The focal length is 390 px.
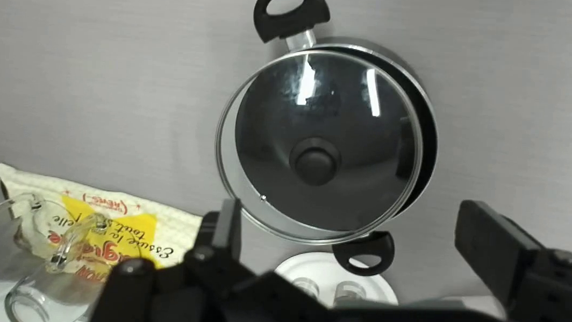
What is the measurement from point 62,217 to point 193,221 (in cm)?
30.2

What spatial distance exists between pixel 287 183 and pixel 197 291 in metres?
0.394

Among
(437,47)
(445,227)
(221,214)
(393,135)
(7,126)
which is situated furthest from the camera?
(7,126)

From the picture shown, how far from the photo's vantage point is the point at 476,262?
150 millimetres

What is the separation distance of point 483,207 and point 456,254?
1.706 feet

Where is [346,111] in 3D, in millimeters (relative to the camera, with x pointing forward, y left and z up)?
(447, -68, 56)

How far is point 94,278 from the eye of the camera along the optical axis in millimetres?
747

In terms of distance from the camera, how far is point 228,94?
607 mm

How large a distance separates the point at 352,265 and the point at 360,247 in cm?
3.8

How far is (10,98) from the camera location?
2.404 feet

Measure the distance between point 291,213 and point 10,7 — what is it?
57.9 cm

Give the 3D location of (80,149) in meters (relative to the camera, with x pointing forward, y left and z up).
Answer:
(0.740, 0.391, 0.022)

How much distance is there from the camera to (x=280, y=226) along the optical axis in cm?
55.8

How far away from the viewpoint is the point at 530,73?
1.598 feet

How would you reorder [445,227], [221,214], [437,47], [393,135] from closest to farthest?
[221,214] < [393,135] < [437,47] < [445,227]

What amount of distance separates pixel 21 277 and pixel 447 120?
82.4 cm

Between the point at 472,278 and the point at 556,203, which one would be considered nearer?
the point at 556,203

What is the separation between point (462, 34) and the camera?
1.603 ft

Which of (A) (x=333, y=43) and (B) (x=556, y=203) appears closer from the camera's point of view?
(A) (x=333, y=43)

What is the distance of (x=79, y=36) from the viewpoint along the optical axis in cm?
63.5

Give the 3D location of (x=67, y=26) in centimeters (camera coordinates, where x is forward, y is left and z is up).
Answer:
(63.3, 35.4, 21.8)

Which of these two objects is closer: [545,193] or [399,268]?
[545,193]

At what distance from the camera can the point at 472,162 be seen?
55.1 centimetres
